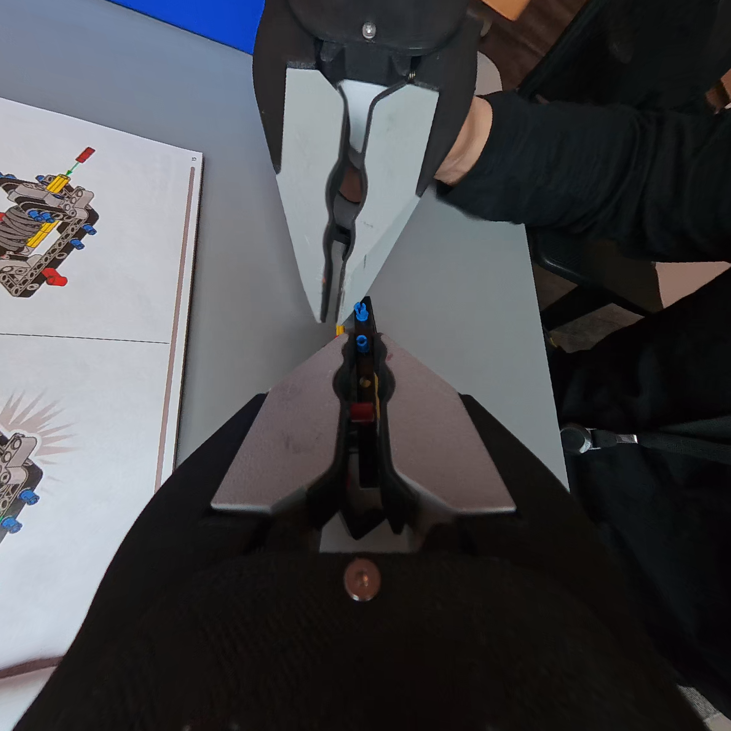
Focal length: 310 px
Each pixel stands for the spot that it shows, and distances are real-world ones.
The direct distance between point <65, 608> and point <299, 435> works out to 5 inches.
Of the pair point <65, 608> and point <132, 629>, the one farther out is point <65, 608>.
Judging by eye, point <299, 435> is 3 inches from the camera.
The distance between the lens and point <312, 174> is 5 inches.
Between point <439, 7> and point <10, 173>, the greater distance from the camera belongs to point <10, 173>.
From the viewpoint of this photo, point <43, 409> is 5 inches away.
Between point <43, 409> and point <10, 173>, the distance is 5 inches.
